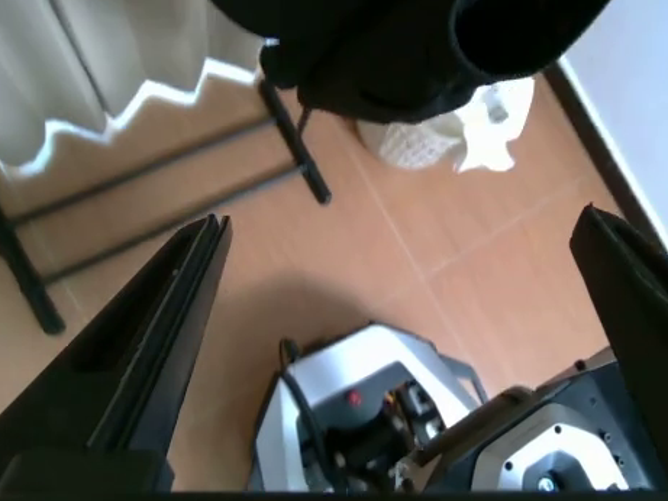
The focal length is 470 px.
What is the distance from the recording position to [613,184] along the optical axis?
5.455 ft

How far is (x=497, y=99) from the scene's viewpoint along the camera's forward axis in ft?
3.914

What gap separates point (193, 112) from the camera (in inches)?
54.34

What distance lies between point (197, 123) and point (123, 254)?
1.366 feet

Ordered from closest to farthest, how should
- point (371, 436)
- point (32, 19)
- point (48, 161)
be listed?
1. point (32, 19)
2. point (371, 436)
3. point (48, 161)

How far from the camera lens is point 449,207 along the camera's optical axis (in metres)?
1.501

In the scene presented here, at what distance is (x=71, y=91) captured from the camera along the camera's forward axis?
3.553 ft

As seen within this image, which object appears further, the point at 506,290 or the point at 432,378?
the point at 506,290

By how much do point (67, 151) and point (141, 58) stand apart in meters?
0.321

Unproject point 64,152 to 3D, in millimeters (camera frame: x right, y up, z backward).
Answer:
(-700, 256, -1283)

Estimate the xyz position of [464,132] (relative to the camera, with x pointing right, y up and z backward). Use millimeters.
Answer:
(321, 292, -1151)

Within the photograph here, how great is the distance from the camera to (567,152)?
165.7cm

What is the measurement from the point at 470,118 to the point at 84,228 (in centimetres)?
101.5

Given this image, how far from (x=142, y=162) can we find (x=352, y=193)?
58.9 centimetres

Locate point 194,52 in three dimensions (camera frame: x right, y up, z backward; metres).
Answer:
(-0.356, 0.509, -1.242)

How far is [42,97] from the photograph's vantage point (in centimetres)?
111.3

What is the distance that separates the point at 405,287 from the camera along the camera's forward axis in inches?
55.65

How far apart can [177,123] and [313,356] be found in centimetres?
78.0

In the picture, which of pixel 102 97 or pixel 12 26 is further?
pixel 102 97

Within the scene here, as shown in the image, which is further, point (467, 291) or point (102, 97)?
point (467, 291)

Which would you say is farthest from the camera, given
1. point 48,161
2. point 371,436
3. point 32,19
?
point 48,161

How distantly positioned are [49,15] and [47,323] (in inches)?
27.31

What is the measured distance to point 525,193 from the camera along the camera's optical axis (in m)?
1.579
